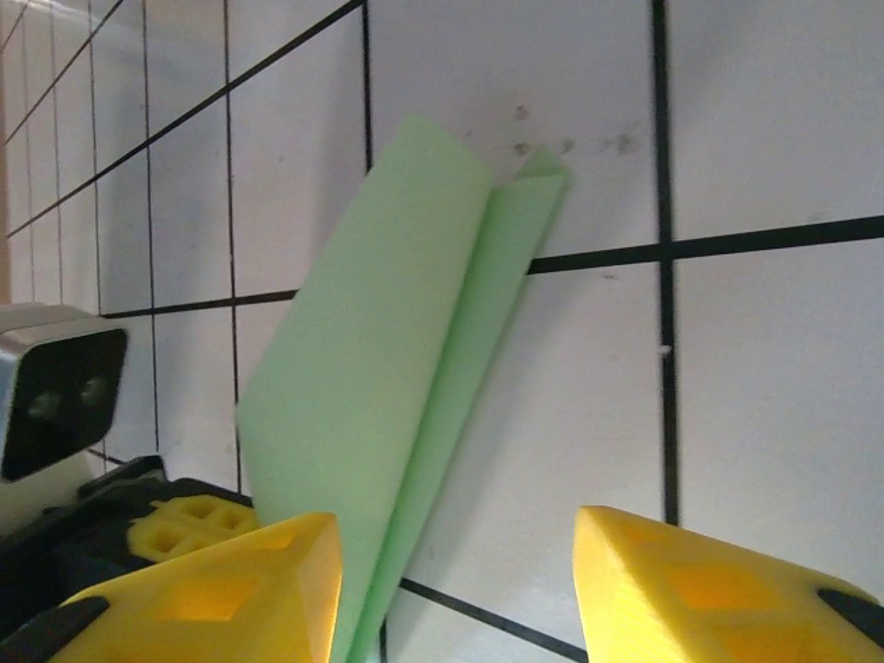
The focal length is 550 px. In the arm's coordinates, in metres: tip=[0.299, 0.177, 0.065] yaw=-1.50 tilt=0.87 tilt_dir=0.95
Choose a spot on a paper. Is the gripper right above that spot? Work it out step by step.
Paper: at (375, 373)
Going straight down, the gripper lands at: (603, 483)
Gap right in the picture ≈ -0.053 m
Gap up in the picture ≈ 0.028 m
Picture right, in the arm's axes = (cos(yaw), sin(yaw)) = (cos(-1.50), sin(-1.50)) = (0.071, -0.997)
Picture up, in the arm's axes = (-sin(yaw), cos(yaw)) = (0.997, 0.071)
Move = gap right × picture right + gap up × picture up = -0.053 × (0.071, -0.997) + 0.028 × (0.997, 0.071) = (0.024, 0.055) m
Target = tip + move = (0.299, 0.177) + (0.024, 0.055) = (0.323, 0.232) m
Distance to move = √(0.024² + 0.055²) = 0.060 m
Lined up (within 0.02 m)? 0.060 ≥ 0.02, so no
